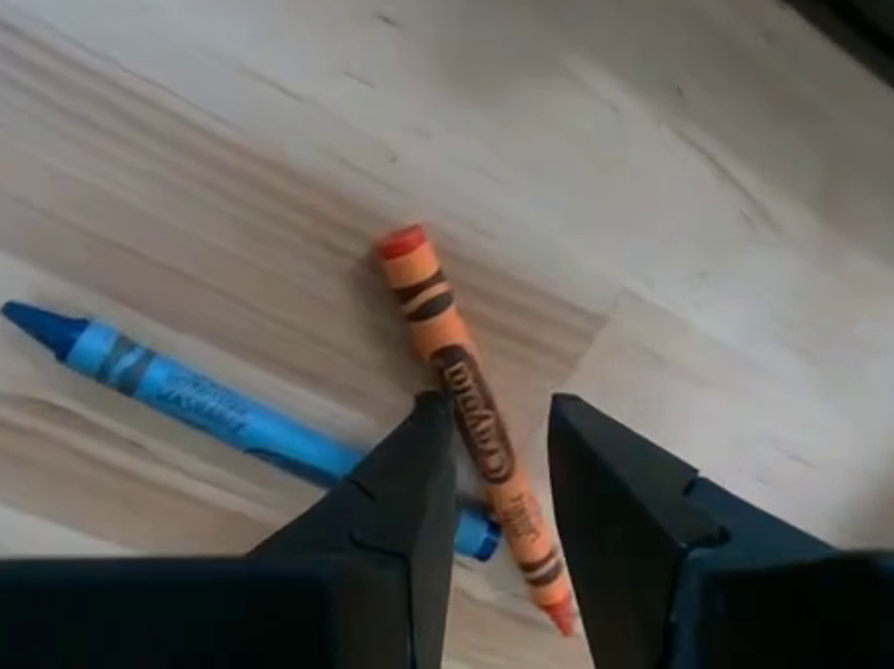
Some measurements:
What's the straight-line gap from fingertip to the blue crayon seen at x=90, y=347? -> ~6.9cm.
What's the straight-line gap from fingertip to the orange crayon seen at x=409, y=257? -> ~3.2cm.
